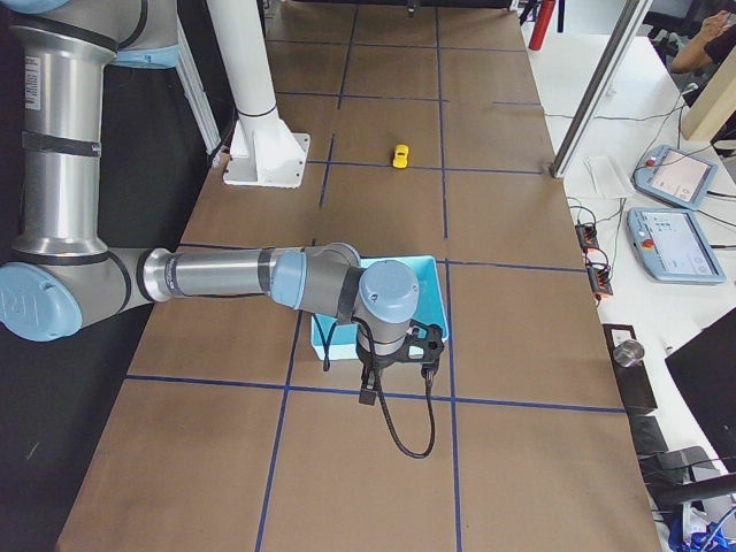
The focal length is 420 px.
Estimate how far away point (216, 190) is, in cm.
140.1
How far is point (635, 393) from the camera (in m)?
1.05
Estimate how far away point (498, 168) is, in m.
1.47
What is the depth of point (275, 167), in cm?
144.1
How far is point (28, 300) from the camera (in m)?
0.57
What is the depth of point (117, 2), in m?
0.56
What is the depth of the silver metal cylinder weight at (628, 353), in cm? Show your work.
Opposite edges: (613, 353), (644, 353)
Real size ≈ 8.1 cm
Size in the image = 644 − 613 = 31 px
Depth = focal length × real size / size in the image = 420 × 8.1 / 31 = 109.7 cm
